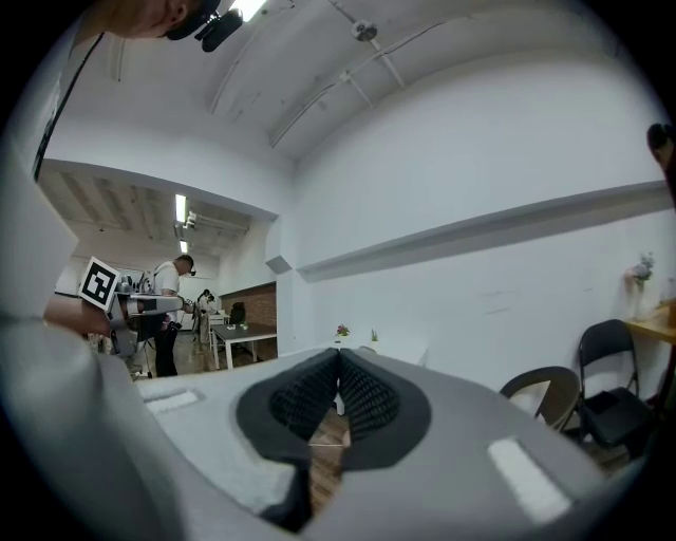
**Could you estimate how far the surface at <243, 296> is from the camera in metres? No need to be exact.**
~3.6 m.

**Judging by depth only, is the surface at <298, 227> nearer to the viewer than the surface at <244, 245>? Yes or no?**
Yes.

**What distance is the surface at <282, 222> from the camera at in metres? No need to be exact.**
~1.8 m.

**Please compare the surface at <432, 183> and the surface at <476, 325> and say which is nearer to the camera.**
The surface at <476, 325>.

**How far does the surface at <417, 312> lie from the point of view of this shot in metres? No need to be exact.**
~1.0 m.

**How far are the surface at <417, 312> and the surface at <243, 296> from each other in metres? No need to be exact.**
~3.9 m.

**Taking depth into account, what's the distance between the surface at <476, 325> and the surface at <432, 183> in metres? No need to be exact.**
~0.9 m.

